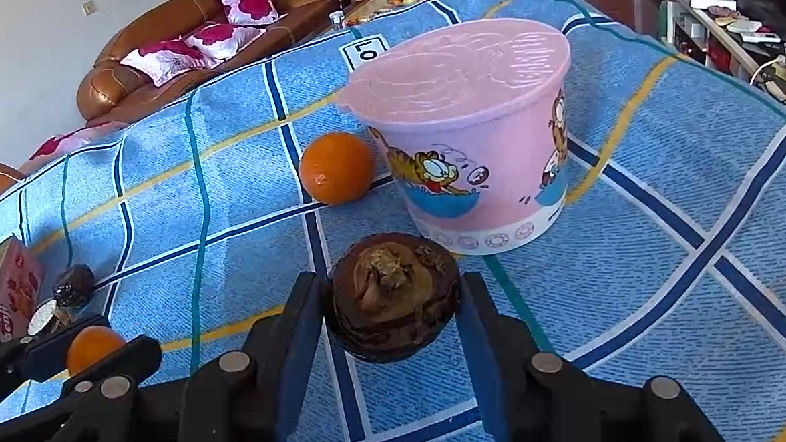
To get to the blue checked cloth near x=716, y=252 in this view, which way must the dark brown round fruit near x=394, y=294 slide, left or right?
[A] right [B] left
A
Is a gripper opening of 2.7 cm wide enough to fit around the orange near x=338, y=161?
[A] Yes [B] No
B
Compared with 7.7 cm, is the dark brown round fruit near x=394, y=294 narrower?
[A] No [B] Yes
B
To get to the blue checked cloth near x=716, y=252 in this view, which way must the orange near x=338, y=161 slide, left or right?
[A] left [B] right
B
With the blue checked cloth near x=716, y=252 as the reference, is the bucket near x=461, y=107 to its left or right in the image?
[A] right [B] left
B
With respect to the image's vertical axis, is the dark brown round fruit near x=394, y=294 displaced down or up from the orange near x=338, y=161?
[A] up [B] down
B
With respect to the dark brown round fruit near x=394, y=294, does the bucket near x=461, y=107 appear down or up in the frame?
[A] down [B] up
B
